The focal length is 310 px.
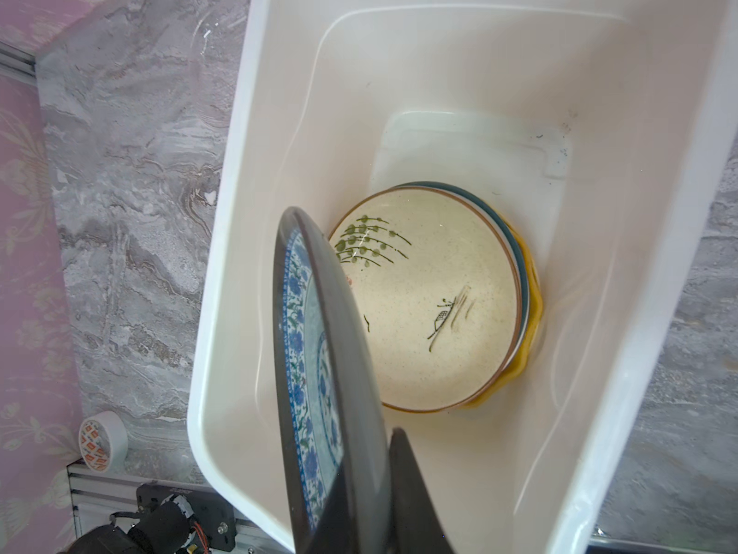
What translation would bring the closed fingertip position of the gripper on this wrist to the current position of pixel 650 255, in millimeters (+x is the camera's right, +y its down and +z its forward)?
(108, -57, 24)

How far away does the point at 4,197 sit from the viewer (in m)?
0.574

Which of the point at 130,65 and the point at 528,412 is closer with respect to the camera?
the point at 528,412

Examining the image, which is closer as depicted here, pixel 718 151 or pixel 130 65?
pixel 718 151

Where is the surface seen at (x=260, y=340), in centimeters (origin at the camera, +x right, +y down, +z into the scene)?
(-8.6, 4.7, 25.0)

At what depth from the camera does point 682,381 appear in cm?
25.7

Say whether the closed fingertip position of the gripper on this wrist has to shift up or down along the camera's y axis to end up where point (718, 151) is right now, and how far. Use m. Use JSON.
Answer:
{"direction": "up", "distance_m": 0.091}

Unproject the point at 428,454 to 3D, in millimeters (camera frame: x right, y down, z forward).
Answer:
(51, 140, 266)

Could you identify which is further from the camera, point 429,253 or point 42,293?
point 42,293

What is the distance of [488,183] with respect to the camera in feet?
0.995

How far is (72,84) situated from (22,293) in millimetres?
364

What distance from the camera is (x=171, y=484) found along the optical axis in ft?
1.651

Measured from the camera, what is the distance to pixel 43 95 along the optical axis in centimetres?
57.1

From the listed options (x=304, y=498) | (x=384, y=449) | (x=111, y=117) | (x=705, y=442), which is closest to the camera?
(x=384, y=449)

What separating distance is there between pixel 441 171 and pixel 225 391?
269 mm

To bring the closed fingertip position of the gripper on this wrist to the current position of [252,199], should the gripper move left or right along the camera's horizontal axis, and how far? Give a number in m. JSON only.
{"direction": "left", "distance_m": 0.079}

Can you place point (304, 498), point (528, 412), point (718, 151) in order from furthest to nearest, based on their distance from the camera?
1. point (528, 412)
2. point (304, 498)
3. point (718, 151)

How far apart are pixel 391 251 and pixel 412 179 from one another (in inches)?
3.57

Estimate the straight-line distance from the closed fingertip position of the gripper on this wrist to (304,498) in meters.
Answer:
0.095

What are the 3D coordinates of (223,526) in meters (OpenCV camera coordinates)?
(-0.207, 0.331, 0.450)

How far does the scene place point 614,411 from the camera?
0.127m

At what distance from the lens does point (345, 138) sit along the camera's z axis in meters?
0.281

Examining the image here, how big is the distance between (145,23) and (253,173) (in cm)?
47.2

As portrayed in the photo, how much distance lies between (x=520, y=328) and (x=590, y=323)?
0.271 ft

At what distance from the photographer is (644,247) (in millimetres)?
125

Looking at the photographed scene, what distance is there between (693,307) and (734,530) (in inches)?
6.77

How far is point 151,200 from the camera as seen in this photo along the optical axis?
481mm
